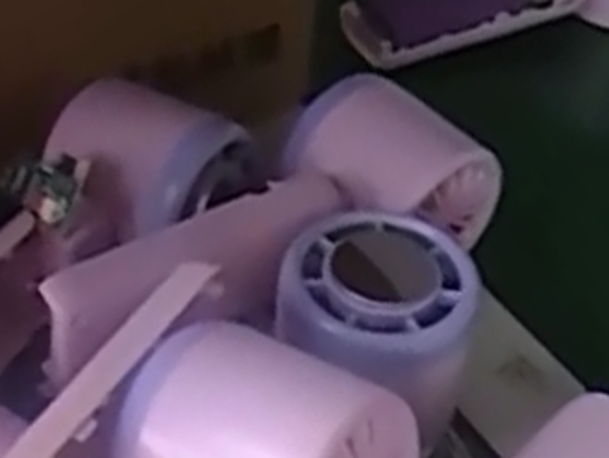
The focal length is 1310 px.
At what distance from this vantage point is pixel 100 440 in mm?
295

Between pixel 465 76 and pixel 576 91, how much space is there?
7.9cm

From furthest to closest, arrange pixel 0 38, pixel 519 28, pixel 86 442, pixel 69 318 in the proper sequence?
1. pixel 519 28
2. pixel 0 38
3. pixel 69 318
4. pixel 86 442

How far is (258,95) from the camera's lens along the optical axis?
50.4 cm

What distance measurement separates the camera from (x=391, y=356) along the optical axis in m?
0.346

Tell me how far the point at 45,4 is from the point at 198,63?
94 millimetres

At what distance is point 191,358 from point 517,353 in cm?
14.9

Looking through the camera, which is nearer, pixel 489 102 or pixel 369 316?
pixel 369 316

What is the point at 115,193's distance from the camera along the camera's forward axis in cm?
39.2

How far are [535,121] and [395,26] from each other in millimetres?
125

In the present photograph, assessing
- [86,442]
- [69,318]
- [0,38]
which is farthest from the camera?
[0,38]

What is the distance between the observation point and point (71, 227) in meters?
0.389

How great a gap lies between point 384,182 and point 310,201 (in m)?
0.040

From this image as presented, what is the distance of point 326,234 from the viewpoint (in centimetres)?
37.7

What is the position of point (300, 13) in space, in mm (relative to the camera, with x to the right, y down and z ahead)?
(-1, -80, 484)

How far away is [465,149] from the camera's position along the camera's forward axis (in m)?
0.412

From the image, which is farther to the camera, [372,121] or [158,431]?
[372,121]

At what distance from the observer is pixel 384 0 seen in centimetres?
52.8

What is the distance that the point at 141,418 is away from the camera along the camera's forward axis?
29.8 centimetres

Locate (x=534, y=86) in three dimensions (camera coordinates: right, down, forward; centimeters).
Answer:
(10.5, -6.5, 60.2)

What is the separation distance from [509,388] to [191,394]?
14.9 centimetres

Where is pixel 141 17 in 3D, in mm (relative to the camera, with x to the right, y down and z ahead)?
(-53, -69, 422)
